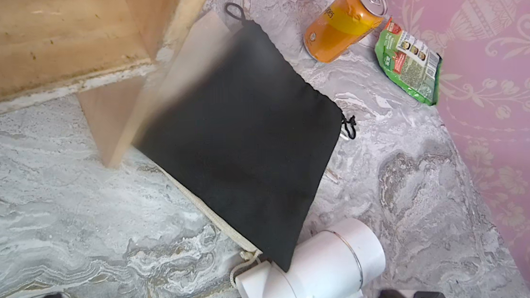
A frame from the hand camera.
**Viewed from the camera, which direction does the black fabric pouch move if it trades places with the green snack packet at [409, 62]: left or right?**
Right.

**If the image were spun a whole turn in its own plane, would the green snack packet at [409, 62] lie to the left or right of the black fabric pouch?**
Right.

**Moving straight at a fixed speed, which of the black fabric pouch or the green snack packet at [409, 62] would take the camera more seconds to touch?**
The green snack packet.

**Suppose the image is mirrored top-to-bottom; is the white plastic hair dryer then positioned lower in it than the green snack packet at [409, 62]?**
No.

